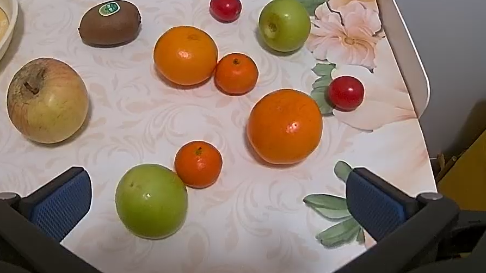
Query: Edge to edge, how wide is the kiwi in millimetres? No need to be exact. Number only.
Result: 61
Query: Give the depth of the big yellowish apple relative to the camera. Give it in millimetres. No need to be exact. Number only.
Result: 289
